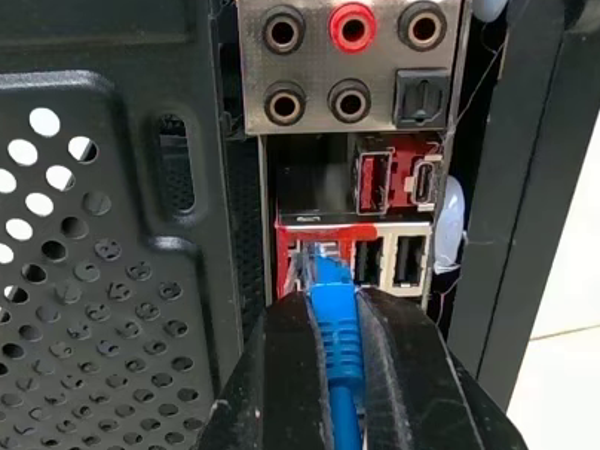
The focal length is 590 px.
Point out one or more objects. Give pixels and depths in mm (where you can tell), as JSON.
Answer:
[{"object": "blue ethernet cable", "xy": [342, 406]}, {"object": "port", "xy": [315, 244], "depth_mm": 129}]

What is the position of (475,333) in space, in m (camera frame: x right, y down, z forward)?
(0.044, 0.027, 0.146)

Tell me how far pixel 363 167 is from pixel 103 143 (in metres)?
0.05

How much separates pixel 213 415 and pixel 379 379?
0.85 inches

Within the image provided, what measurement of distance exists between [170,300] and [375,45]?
6.8 centimetres

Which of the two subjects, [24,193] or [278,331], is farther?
[24,193]

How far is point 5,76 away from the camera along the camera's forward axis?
0.10m

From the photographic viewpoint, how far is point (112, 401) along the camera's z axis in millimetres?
143

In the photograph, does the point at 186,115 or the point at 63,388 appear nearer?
the point at 186,115

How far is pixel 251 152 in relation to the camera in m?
0.12

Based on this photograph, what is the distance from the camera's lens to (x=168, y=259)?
0.12 meters

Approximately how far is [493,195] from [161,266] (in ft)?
0.23

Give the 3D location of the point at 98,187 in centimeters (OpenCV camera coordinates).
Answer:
(-3.9, -0.7, 11.1)

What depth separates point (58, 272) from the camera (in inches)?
4.78

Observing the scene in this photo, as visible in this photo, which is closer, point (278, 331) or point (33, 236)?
point (278, 331)

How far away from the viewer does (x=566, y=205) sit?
12.8 centimetres

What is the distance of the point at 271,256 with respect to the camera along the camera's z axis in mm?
131

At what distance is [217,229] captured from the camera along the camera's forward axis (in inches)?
4.76
